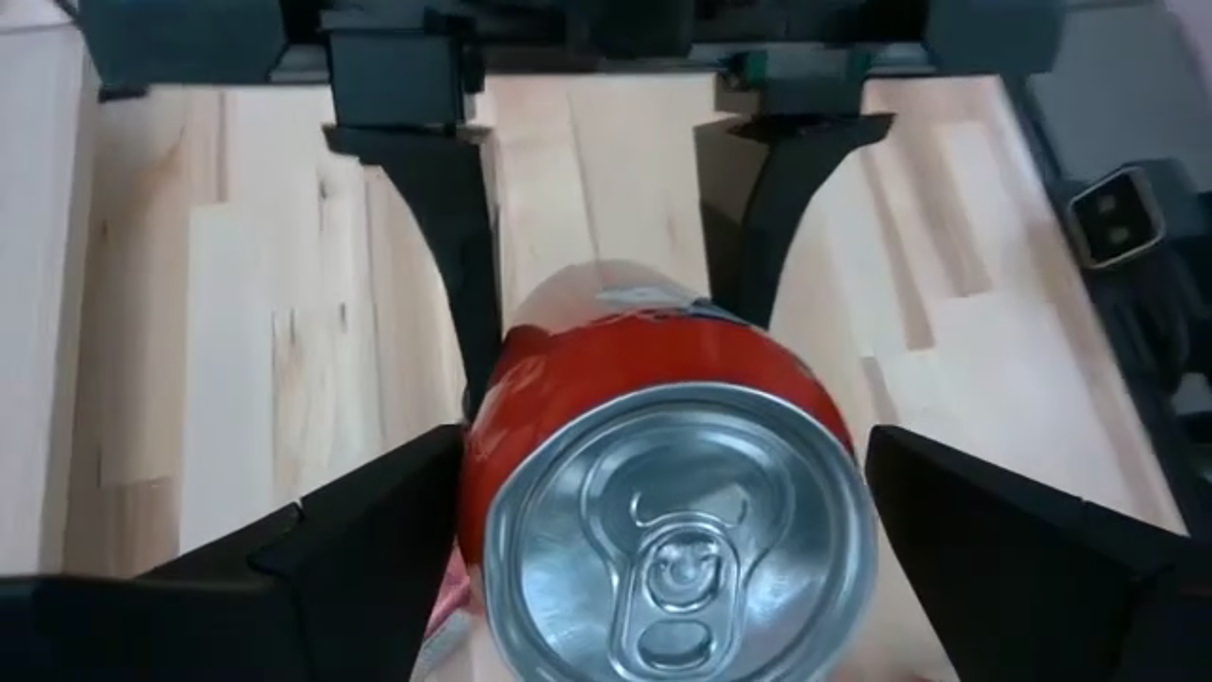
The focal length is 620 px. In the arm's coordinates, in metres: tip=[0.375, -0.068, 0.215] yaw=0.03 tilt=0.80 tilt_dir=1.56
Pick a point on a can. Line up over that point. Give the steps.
Can: pixel (667, 518)
Spot straight below the gripper: (668, 453)
Offset right in the picture ≈ -0.002 m
Offset up in the picture ≈ -0.015 m
Picture right, in the arm's axes = (cos(yaw), sin(yaw)) = (cos(0.03), sin(0.03)) = (1.000, 0.030)
Picture up, in the arm's axes = (-sin(yaw), cos(yaw)) = (-0.030, 1.000)
Move = offset right * picture right + offset up * picture up = -0.002 * (1.000, 0.030) + (-0.015) * (-0.030, 1.000) = (-0.002, -0.015) m
Goal = tip + move = (0.375, -0.068) + (-0.002, -0.015) = (0.373, -0.083) m
Distance to move = sqrt((-0.002)^2 + (-0.015)^2) = 0.015 m
Lined up before the move (within 0.02 m)? 0.015 < 0.02, so yes
